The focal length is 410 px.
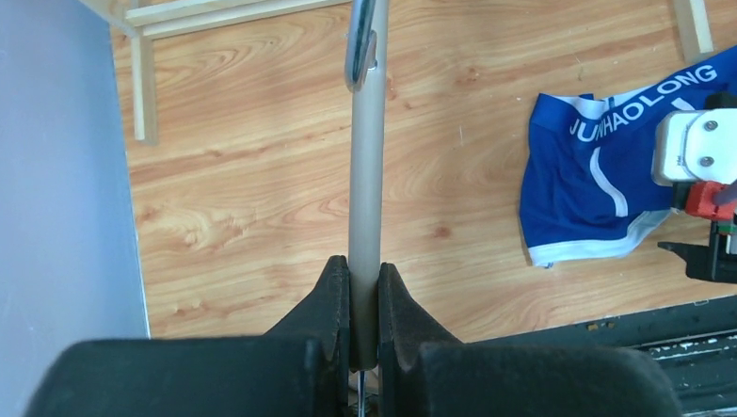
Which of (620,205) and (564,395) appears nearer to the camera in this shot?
(564,395)

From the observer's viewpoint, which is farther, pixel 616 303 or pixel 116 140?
pixel 116 140

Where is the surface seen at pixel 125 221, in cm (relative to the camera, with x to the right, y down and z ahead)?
(-29.0, 1.6, 48.3)

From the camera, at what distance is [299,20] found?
1.555 ft

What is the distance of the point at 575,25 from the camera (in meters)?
0.428

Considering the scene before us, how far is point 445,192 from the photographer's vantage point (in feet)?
1.400

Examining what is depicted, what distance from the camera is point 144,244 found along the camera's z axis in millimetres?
470

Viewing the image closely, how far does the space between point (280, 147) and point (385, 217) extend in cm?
14.4

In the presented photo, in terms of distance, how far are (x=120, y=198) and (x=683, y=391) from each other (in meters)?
0.635

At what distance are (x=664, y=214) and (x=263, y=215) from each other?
399 millimetres

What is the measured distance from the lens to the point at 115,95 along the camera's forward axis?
51.4 centimetres

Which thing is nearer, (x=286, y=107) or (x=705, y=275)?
(x=705, y=275)

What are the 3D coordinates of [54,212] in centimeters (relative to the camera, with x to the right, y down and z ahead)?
(-31.8, 0.4, 40.8)

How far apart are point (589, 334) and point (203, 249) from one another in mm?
418

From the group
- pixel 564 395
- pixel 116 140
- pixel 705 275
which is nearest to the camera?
pixel 564 395

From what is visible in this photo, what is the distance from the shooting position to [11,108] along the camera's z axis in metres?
0.391

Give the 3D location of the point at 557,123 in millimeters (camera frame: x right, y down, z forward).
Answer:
(186, -83, 399)

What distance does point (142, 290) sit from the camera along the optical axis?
0.470 metres

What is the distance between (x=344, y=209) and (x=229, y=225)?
0.133 metres

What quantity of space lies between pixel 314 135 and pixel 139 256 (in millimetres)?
249

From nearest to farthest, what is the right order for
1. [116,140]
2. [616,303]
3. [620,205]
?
[620,205], [616,303], [116,140]

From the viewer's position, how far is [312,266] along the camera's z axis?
438 millimetres

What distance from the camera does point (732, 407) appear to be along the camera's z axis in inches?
14.30
